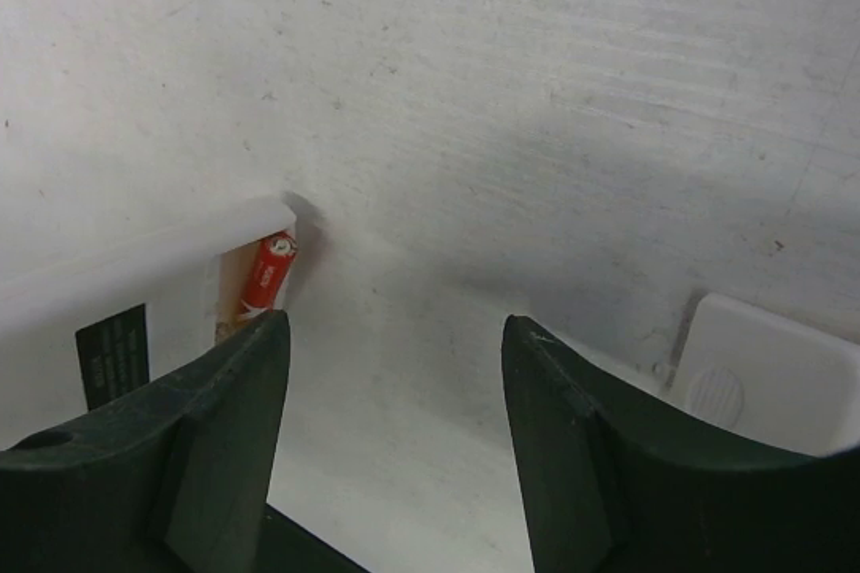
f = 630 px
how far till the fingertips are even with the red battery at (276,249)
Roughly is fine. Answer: 3 centimetres.
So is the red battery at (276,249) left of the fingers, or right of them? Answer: Left.
